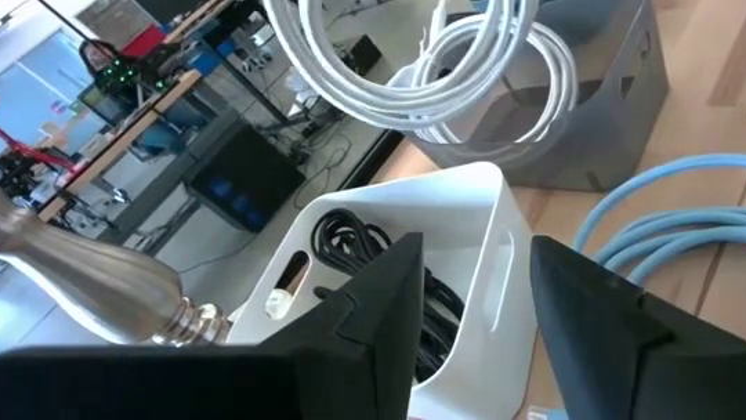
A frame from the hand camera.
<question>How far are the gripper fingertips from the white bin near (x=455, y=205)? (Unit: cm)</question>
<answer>20.3</answer>
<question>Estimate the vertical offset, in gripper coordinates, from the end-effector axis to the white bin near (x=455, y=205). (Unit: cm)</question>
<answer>down: 7.1</answer>
